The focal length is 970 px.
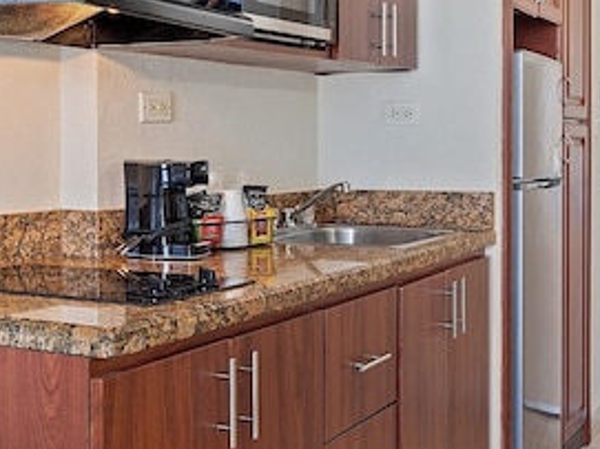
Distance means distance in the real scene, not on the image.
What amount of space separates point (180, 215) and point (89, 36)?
473 millimetres

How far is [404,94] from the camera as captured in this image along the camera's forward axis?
9.96 feet

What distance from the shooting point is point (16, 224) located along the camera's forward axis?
6.80 feet

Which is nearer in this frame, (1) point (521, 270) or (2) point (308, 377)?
(2) point (308, 377)

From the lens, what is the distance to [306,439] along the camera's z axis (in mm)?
1884

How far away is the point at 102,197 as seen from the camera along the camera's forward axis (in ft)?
7.18

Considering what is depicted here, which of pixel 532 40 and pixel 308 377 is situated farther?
pixel 532 40

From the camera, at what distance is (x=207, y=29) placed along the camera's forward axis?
191 cm

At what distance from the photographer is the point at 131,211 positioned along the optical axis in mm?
2218

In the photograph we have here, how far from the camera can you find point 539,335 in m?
3.17

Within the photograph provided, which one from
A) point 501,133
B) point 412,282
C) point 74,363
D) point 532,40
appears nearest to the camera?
point 74,363

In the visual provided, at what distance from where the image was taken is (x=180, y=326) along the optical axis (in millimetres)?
1482

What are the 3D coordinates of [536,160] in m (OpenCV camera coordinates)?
(0.75, -0.21, 3.11)

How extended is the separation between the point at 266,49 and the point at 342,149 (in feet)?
2.95

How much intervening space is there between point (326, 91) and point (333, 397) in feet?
4.64

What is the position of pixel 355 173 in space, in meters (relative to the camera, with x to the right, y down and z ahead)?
(0.18, -0.17, 3.14)

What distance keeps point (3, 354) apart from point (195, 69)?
1274 mm

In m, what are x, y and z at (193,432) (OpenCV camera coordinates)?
(-0.17, 0.33, 1.54)

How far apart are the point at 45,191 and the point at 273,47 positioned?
2.08 ft

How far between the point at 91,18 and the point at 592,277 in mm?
2805

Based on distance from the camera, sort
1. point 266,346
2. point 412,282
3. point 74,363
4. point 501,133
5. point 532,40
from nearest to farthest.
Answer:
point 74,363 < point 266,346 < point 412,282 < point 501,133 < point 532,40

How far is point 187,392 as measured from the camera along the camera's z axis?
5.00 feet
